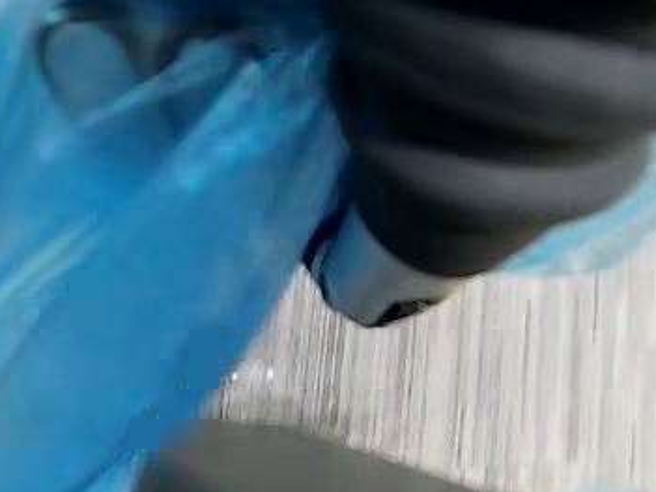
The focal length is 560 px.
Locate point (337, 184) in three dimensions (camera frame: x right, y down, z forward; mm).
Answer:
(2, -10, 93)

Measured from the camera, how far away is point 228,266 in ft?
0.354

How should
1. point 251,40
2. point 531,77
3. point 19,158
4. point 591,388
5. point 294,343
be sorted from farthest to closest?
1. point 591,388
2. point 294,343
3. point 19,158
4. point 251,40
5. point 531,77

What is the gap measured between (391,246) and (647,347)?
883 mm

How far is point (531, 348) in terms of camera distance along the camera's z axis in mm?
752

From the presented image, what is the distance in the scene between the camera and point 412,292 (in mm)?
90

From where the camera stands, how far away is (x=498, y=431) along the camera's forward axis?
728mm

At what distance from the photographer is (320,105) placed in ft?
0.301

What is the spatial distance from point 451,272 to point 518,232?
15mm

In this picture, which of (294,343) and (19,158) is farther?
(294,343)

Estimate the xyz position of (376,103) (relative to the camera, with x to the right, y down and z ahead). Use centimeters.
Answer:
(0.5, -1.5, 6.2)

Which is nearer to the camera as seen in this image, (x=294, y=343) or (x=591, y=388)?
(x=294, y=343)

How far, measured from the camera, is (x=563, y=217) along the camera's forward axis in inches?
2.51

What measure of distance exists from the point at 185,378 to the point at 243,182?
0.161 ft

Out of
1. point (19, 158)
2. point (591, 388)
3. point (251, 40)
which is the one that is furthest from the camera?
point (591, 388)

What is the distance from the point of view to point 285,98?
9.7 centimetres

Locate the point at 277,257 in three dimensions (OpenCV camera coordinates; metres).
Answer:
(-0.009, 0.002, 0.103)

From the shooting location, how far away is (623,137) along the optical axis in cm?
5.5

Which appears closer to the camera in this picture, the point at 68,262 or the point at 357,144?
the point at 357,144

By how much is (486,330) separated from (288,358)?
280 millimetres

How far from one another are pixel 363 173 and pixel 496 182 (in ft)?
0.058

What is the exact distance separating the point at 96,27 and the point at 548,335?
2.463 feet

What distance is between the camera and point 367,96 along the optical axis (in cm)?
6.2
